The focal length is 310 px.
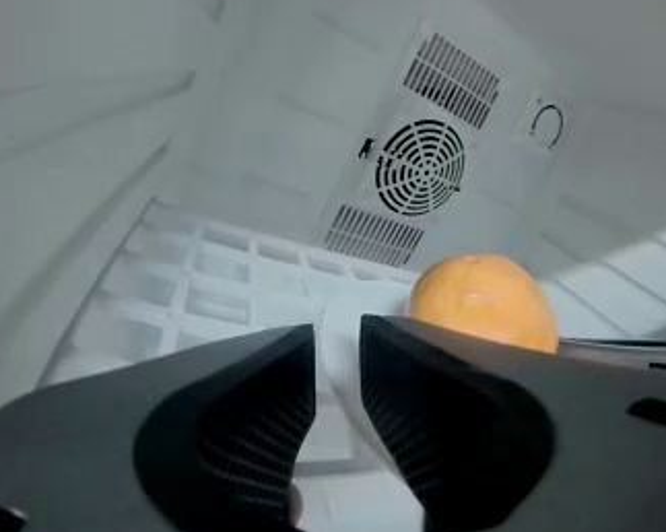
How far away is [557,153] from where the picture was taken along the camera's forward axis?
0.264 meters

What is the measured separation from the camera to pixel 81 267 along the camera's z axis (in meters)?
0.091

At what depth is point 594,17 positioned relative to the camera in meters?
0.112

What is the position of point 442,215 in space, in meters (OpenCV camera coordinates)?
(0.099, -0.043, 0.271)

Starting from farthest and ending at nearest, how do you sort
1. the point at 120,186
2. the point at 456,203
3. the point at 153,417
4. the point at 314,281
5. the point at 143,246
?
the point at 456,203, the point at 314,281, the point at 143,246, the point at 120,186, the point at 153,417

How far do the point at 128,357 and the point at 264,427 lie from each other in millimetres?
53

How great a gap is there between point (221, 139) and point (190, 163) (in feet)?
0.089

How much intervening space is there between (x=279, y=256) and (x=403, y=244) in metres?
0.124

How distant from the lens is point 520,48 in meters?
0.189

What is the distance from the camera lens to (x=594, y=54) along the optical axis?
0.149 meters

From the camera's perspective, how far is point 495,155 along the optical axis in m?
0.248

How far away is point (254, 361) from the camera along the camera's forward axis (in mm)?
84

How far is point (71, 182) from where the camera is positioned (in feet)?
0.203

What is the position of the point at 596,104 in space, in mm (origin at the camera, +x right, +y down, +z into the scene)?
(262, -139, 217)

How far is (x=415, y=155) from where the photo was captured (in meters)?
0.214

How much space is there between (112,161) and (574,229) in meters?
0.357

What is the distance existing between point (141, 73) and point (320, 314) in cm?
13.7

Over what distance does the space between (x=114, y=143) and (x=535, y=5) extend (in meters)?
0.252

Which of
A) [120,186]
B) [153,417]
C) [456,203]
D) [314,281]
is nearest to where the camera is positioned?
[153,417]

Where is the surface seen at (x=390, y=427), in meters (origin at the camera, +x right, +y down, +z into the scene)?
(0.019, 0.056, 0.106)

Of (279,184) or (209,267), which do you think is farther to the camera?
(279,184)

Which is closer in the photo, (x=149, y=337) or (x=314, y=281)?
(x=149, y=337)

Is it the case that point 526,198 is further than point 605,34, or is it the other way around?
point 526,198
